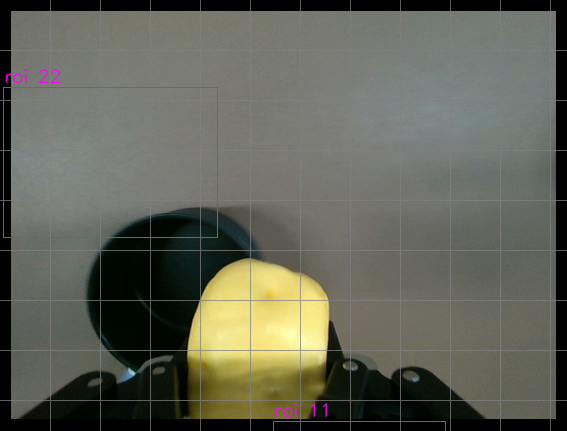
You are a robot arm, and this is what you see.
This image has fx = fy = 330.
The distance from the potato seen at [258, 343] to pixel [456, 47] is 391mm.
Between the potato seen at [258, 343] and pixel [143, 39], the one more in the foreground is the potato seen at [258, 343].
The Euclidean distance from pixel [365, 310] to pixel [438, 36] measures 326mm.
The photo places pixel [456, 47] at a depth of 360mm.
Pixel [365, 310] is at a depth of 407mm.
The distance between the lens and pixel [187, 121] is 366mm.
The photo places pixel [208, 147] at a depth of 371mm.
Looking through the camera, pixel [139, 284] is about 380mm away.
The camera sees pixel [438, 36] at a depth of 358mm.
